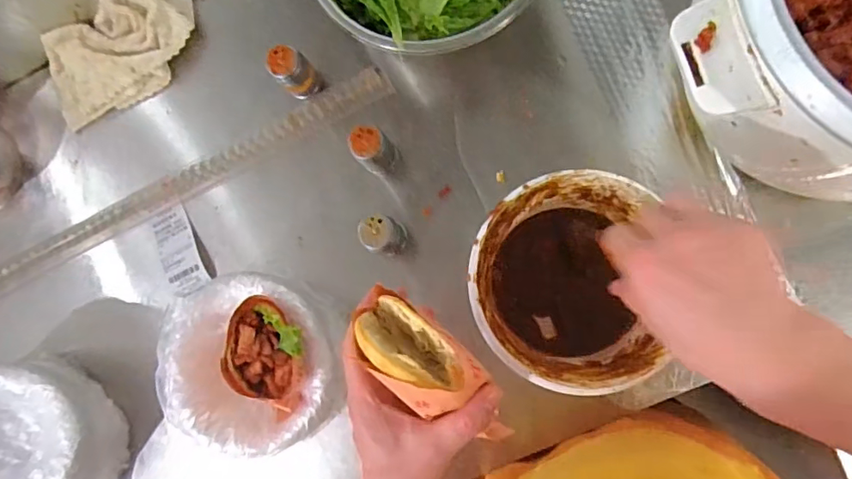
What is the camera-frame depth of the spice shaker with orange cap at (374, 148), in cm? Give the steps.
Edge pixels: (352, 129), (395, 172)
Real size across the view: about 6.8 cm
Size in pixels = sqrt((395 - 352)^2 + (172 - 129)^2) = 61 px
Focal length: about 530 px
Distance = focal length * real size / size in pixels = 530 * 6.8 / 61 = 59.1 cm
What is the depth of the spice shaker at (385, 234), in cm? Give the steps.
Edge pixels: (357, 234), (408, 234)
Real size across the view: about 5.6 cm
Size in pixels = 408 - 357 = 51 px
Distance = focal length * real size / size in pixels = 530 * 5.6 / 51 = 58.2 cm
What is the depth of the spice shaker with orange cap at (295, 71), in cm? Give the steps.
Edge pixels: (270, 48), (315, 94)
Real size across the view: about 7.5 cm
Size in pixels = sqrt((315 - 270)^2 + (94 - 48)^2) = 64 px
Distance = focal length * real size / size in pixels = 530 * 7.5 / 64 = 62.1 cm
